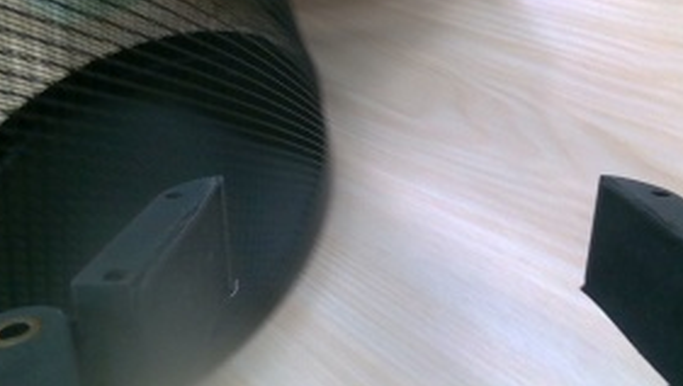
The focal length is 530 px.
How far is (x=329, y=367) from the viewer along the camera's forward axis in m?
0.18

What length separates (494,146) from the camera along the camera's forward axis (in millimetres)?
212

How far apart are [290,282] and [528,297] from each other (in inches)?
3.30

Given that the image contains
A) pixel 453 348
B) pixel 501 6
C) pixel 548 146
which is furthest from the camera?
pixel 501 6

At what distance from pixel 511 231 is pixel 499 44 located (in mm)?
102

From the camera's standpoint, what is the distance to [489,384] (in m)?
0.16

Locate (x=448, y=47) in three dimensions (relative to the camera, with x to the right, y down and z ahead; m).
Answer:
(0.052, -0.071, 0.252)

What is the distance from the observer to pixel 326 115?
0.806 feet

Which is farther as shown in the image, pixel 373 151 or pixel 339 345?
pixel 373 151

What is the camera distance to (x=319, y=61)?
27.0 centimetres

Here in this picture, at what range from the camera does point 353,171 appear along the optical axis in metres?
0.22

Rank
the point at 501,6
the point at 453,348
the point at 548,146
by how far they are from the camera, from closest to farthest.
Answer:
the point at 453,348 < the point at 548,146 < the point at 501,6

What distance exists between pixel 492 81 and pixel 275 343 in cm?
14.4

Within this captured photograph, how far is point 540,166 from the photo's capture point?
7.93 inches

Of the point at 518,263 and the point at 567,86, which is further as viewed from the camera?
the point at 567,86

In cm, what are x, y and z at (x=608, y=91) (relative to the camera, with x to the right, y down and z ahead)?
(11.1, -4.2, 21.3)

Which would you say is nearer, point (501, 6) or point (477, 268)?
point (477, 268)

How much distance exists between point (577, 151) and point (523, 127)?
2.4 centimetres

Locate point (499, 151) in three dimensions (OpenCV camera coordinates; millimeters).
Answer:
(64, -17, 210)

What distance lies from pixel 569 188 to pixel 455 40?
0.326 feet

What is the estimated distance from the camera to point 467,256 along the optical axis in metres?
0.19

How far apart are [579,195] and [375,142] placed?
86 mm

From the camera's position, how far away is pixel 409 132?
22.8cm
